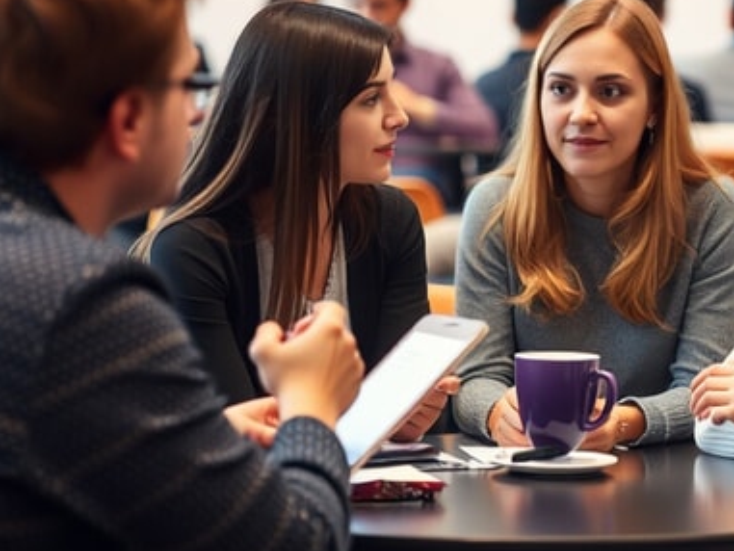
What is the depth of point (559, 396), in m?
1.970
